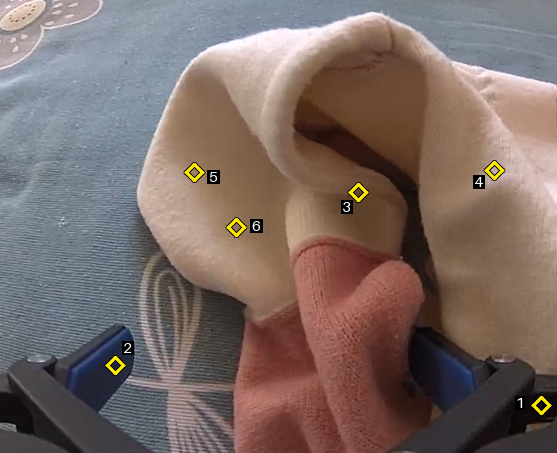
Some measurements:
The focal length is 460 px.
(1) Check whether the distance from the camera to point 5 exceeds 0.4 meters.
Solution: no
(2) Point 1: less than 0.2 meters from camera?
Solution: yes
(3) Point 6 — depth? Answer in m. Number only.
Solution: 0.17
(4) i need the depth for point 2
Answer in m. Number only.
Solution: 0.13
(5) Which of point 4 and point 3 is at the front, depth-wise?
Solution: point 4
